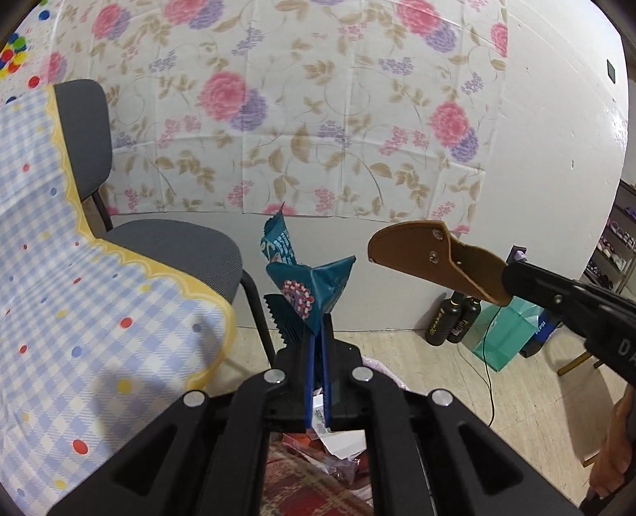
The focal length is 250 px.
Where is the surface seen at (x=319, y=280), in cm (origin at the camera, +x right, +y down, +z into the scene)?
(0.1, 1.0, 11.0)

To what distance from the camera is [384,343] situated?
0.81m

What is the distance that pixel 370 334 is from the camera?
835 mm

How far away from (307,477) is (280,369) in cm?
14.2

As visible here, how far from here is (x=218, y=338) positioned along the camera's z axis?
0.26 m

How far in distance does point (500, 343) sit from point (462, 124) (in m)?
0.71

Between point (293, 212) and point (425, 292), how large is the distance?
479mm

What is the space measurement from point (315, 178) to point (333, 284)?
1.535 ft

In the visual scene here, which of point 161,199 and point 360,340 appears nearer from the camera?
point 161,199

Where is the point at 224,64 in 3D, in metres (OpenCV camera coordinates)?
(-0.189, -0.398, 0.383)

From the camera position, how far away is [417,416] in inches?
2.42

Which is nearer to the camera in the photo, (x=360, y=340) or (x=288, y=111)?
(x=288, y=111)

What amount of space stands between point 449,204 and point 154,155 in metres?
0.74

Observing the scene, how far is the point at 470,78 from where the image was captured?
40.0 cm

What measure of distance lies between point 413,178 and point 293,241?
1.081 ft

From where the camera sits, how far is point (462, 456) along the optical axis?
0.04 meters

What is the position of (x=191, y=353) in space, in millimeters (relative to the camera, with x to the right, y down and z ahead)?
(-126, 95, 219)

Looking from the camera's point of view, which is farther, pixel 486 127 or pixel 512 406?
pixel 512 406

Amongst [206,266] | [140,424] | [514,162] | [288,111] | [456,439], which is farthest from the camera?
[514,162]

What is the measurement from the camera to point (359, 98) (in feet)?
1.46

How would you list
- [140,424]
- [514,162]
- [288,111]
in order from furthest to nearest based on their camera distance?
[514,162] > [288,111] > [140,424]

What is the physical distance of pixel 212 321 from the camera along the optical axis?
0.25m

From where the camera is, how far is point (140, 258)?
0.30m
